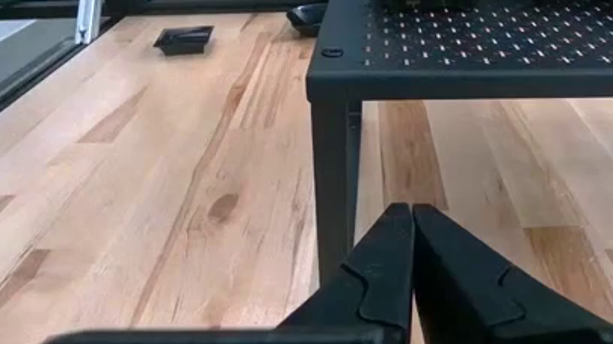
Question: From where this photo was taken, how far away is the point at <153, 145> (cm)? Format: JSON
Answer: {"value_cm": 41.8}

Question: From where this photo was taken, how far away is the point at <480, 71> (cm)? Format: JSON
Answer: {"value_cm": 17.7}

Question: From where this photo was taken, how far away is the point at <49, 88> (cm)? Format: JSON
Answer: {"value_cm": 52.5}

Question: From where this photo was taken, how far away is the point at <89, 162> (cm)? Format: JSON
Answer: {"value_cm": 40.4}

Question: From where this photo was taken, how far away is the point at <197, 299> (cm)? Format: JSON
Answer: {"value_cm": 28.0}

